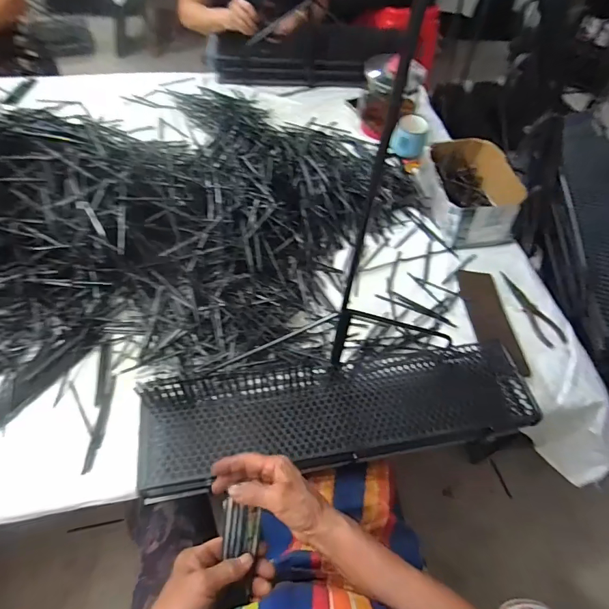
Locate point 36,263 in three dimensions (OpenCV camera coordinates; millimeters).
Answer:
(-517, -78, 766)

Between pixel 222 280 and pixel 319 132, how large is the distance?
69.0 centimetres

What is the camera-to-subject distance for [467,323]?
81.2 centimetres

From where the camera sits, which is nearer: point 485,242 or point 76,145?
point 76,145

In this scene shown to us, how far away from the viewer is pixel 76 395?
0.694 metres

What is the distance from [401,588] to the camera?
386mm

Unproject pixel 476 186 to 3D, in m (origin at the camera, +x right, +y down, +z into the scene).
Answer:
(0.465, -0.321, 1.075)

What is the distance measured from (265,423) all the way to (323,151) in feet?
2.604

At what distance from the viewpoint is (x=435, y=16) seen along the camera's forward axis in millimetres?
2313

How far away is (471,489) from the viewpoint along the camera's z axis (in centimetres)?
119.3

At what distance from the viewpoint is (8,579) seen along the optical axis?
0.943 meters

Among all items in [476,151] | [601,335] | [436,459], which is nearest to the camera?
[601,335]

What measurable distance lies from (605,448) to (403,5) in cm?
239.8

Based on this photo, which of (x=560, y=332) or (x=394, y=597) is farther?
(x=560, y=332)

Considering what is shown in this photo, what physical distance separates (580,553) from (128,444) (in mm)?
1693

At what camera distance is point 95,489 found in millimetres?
602

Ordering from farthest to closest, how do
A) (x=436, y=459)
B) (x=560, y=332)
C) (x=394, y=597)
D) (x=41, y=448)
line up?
(x=436, y=459)
(x=560, y=332)
(x=41, y=448)
(x=394, y=597)

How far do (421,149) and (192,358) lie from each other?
0.837 metres

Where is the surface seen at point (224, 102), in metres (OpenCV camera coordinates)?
(-0.252, -0.636, 1.247)

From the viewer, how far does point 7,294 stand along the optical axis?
750 millimetres

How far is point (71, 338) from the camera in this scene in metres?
0.746

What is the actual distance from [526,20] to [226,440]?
6.989 ft
